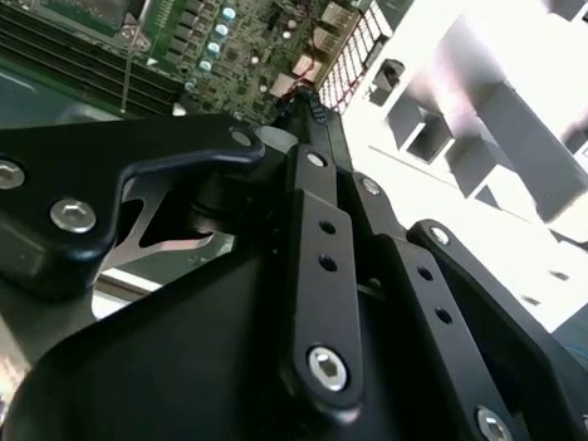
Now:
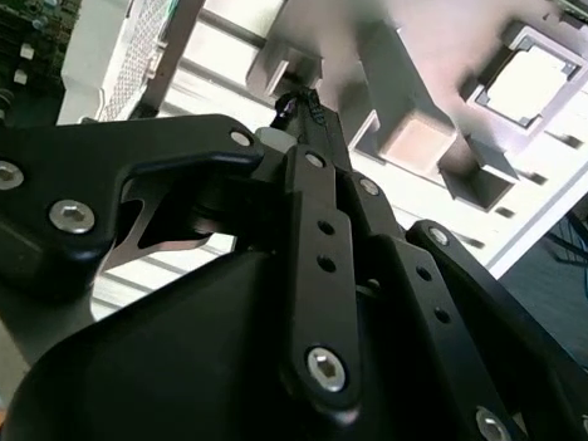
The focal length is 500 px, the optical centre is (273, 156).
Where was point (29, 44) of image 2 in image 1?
[180, 104]
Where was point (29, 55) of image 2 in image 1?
[181, 115]
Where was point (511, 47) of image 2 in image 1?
out of view
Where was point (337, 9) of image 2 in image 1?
[462, 72]
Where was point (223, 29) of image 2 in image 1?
hidden
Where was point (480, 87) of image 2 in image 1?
out of view
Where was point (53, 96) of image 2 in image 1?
hidden
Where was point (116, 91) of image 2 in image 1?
hidden
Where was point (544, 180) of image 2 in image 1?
out of view
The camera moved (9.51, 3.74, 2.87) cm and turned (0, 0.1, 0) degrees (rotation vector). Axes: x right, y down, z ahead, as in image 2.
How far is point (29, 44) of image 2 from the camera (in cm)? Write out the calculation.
In image 1: (180, 104)
Lens distortion: small
Without the rotation = (180, 104) rotated by (0, -0.1, 0) degrees = (179, 104)
Parallax in x = 179 - 29 = 150 px
Pixels from centre = 179 - 273 = -94 px
Depth = (focal length * move right - pixels from centre * move ahead) / parallax = (500 * 9.51 - (-94) * 2.87) / 150 = (4755 - (-269.78)) / 150 = 5024.78 / 150 = 33.5 cm
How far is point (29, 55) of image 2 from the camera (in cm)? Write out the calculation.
In image 1: (181, 115)
Lens distortion: small
Without the rotation = (181, 115) rotated by (0, -0.1, 0) degrees = (180, 115)
Parallax in x = 180 - 29 = 151 px
Pixels from centre = 180 - 273 = -93 px
Depth = (focal length * move right - pixels from centre * move ahead) / parallax = (500 * 9.51 - (-93) * 2.87) / 151 = (4755 - (-266.91)) / 151 = 5021.91 / 151 = 33.3 cm
